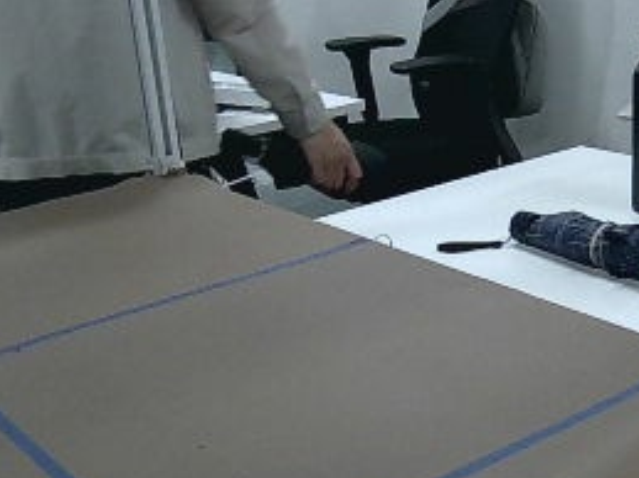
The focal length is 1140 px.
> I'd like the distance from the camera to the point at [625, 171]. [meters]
1.601 m.
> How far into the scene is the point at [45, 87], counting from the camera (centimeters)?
144.5 cm.
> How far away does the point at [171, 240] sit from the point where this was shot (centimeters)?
115.7 cm.
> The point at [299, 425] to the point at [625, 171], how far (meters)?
0.997 m.
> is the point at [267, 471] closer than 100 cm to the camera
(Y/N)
Y.
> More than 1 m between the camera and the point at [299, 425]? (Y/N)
N.
